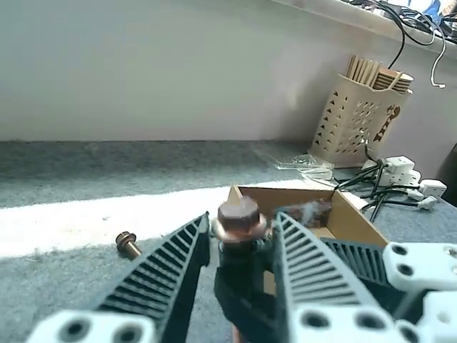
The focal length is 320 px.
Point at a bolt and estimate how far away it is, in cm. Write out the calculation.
Pixel: (126, 246)
Endpoints: (118, 249), (134, 243)
Span in pixels = sqrt((134 - 118)^2 + (249 - 243)^2) = 17 px
True span ≈ 1.6 cm
Distance from the camera = focal length * true span / span in pixels = 320 * 1.6 / 17 = 30.1 cm
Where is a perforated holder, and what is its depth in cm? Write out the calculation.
Pixel: (359, 113)
Endpoints: (337, 166), (372, 89)
Span in pixels = sqrt((372 - 337)^2 + (166 - 89)^2) = 85 px
True span ≈ 14.8 cm
Distance from the camera = focal length * true span / span in pixels = 320 * 14.8 / 85 = 55.7 cm
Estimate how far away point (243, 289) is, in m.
0.119
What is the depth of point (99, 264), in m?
0.287
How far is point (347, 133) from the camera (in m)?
0.580
